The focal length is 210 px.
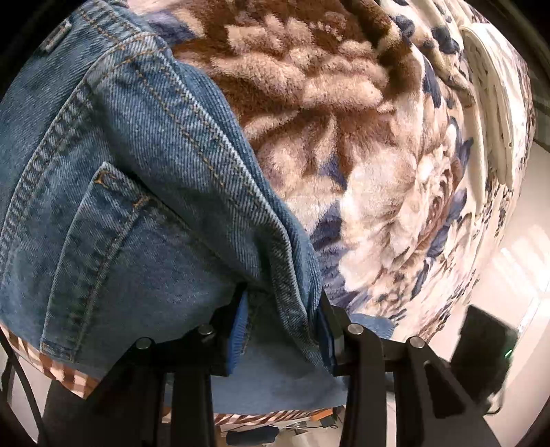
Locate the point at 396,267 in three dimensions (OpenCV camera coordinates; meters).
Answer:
(0.145, 0.041, 0.224)

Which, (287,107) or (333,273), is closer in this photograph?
(287,107)

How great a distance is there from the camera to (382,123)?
0.417 feet

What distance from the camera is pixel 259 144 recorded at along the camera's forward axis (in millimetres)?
109

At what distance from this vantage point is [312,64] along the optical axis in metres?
0.10

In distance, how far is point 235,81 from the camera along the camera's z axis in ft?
0.29

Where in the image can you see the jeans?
(131,213)

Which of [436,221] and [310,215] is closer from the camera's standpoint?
[310,215]

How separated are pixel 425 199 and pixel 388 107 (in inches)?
4.54

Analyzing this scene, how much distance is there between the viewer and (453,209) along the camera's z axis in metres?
0.23

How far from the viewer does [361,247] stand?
17.5 centimetres

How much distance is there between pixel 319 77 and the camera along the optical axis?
101mm

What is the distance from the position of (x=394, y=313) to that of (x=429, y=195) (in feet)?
0.65

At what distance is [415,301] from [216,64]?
16.35 inches

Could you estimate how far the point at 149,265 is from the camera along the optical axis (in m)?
0.09

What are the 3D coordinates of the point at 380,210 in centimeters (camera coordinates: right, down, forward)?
(8.7, -1.9, 16.1)

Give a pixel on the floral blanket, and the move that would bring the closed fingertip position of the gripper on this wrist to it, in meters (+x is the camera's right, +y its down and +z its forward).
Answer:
[361,144], offset (0.059, -0.096, -0.002)

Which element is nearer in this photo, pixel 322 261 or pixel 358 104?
pixel 358 104

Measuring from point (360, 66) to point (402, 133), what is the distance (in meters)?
0.06
